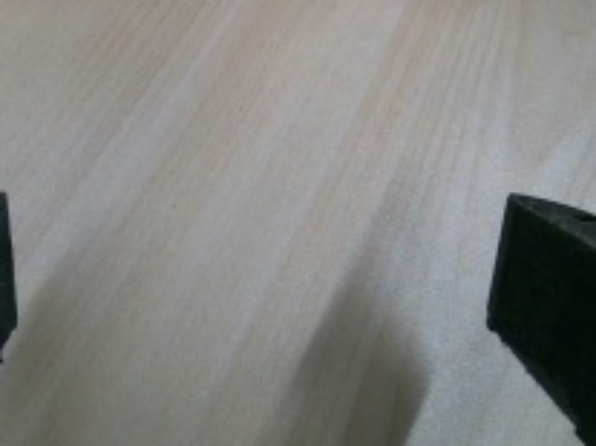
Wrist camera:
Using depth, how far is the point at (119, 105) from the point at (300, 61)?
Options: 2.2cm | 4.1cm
4.1cm
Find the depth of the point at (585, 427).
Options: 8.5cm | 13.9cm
8.5cm
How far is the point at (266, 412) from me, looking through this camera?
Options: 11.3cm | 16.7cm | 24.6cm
11.3cm
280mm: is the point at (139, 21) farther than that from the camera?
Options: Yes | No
No
